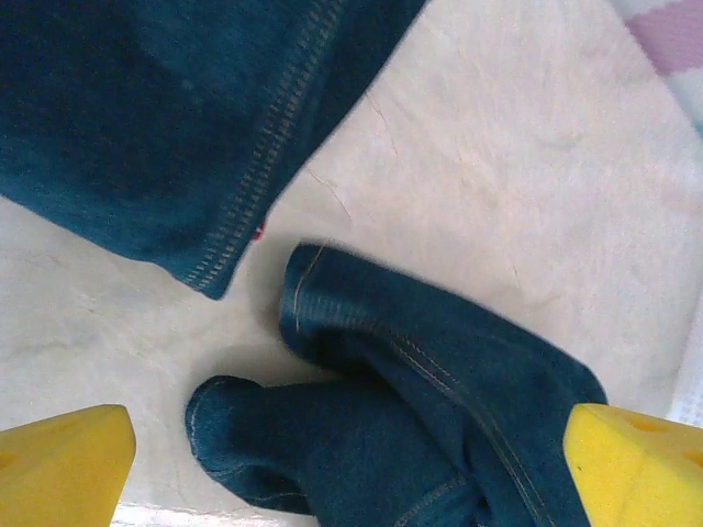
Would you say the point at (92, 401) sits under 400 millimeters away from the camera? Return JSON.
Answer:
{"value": true}
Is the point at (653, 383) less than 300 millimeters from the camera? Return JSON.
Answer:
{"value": false}
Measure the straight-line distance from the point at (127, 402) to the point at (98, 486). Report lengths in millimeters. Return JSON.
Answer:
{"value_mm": 149}
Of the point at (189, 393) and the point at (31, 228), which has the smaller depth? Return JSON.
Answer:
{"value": "point at (31, 228)"}
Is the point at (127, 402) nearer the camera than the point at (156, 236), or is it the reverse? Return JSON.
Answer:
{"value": "point at (156, 236)"}
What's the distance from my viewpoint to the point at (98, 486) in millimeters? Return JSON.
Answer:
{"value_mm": 81}
